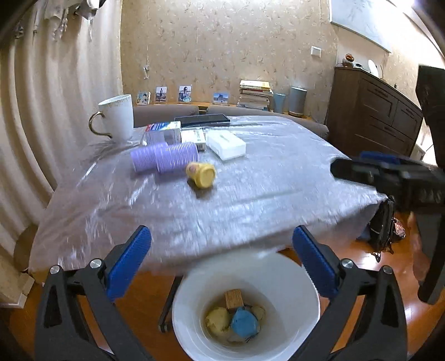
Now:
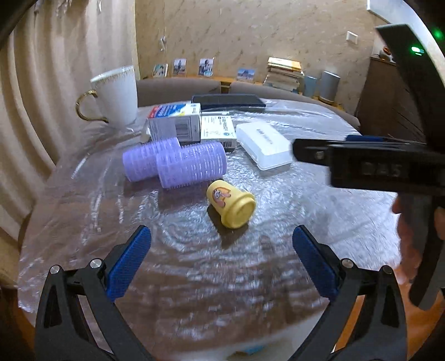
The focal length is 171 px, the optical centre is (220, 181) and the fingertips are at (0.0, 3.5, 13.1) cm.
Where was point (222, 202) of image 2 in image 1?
[194, 171]
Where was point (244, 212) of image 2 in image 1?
[208, 175]
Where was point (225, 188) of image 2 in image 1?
[196, 164]
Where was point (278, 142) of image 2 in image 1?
[234, 141]
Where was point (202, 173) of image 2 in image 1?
[183, 161]
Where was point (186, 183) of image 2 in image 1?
[173, 168]
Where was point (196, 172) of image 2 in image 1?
[179, 161]
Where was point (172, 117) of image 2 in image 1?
[162, 131]
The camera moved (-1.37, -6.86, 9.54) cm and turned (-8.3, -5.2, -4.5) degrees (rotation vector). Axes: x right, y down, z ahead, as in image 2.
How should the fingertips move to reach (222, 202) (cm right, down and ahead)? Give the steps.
Match in image 1: (194, 171)
Lens distortion: small
Without the rotation = (194, 171) rotated by (8.3, 5.2, 4.5) degrees = (211, 145)
Disparity in y = 145 − 202 = -57 px
Pixels from centre = 145 − 181 = -36 px
Depth = (focal length × move down − pixels from centre × move ahead) ÷ disparity = (171 × (-6.86) − (-36) × 9.54) ÷ (-57) = (-1173.06 − (-343.44)) ÷ (-57) = -829.62 ÷ (-57) = 14.6 cm
Right of the camera = (x − centre x) × depth ÷ focal length = (222 − 220) × 14.6 ÷ 171 = 0.2 cm
Down from the camera = (y − centre y) × depth ÷ focal length = (202 − 181) × 14.6 ÷ 171 = 1.8 cm
Offset = (right, down, depth) − fingertips = (0.2, 1.8, 14.6) − (0.0, 3.5, 13.1) = (0.2, -1.7, 1.5) cm
Between the fingers? no
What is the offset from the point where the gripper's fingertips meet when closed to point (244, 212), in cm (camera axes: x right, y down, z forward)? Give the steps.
Match in image 1: (208, 175)
Lens distortion: small
Without the rotation = (208, 175) rotated by (8.3, 5.2, 4.5) degrees = (225, 150)
Disparity in y = 150 − 212 = -62 px
Pixels from centre = 150 − 181 = -31 px
Depth = (focal length × move down − pixels from centre × move ahead) ÷ disparity = (171 × (-6.86) − (-31) × 9.54) ÷ (-62) = (-1173.06 − (-295.74)) ÷ (-62) = -877.32 ÷ (-62) = 14.2 cm
Right of the camera = (x − centre x) × depth ÷ focal length = (244 − 220) × 14.2 ÷ 171 = 2.0 cm
Down from the camera = (y − centre y) × depth ÷ focal length = (212 − 181) × 14.2 ÷ 171 = 2.6 cm
Offset = (right, down, depth) − fingertips = (2.0, 2.6, 14.2) − (0.0, 3.5, 13.1) = (2.0, -0.9, 1.1) cm
Between the fingers? maybe
